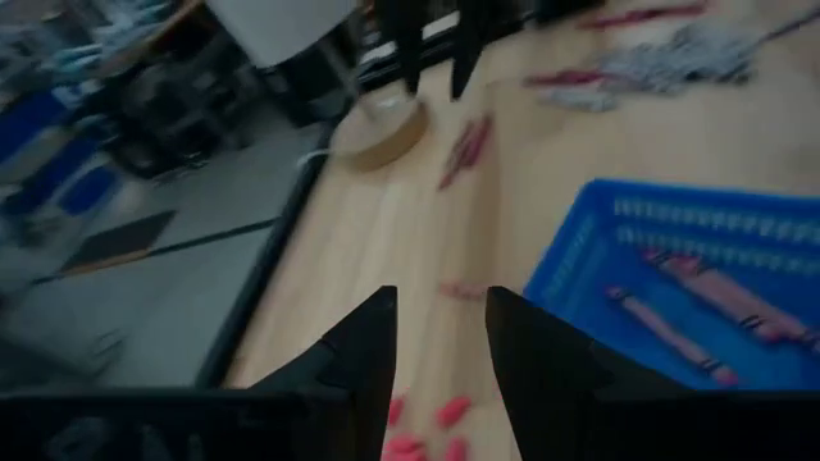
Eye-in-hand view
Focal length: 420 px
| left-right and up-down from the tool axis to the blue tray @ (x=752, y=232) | right: 17.9 cm, down: 2.2 cm |
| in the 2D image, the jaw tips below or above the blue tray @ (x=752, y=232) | below |
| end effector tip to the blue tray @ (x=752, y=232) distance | 21.6 cm |
